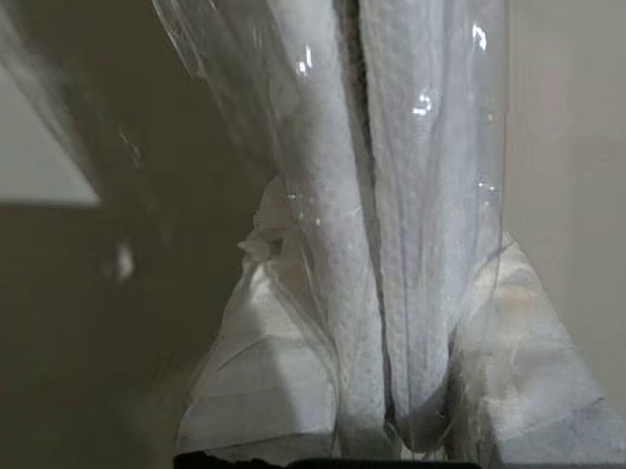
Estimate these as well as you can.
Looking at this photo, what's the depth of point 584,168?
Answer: 0.242 m
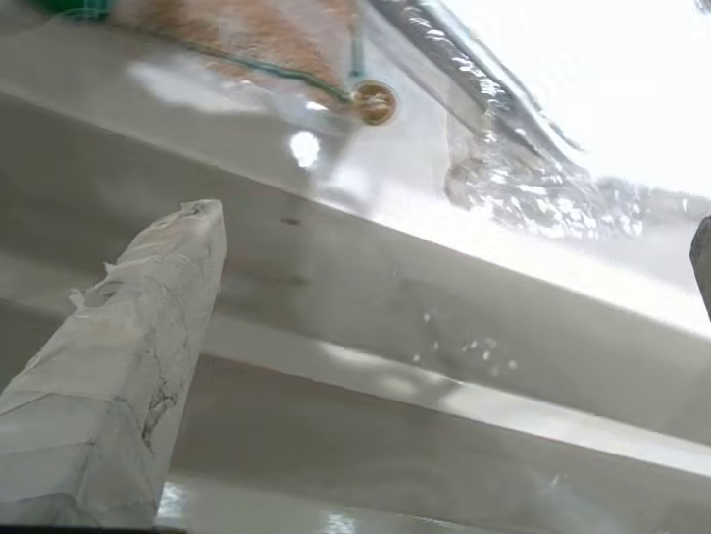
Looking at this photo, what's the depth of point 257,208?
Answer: 0.346 m
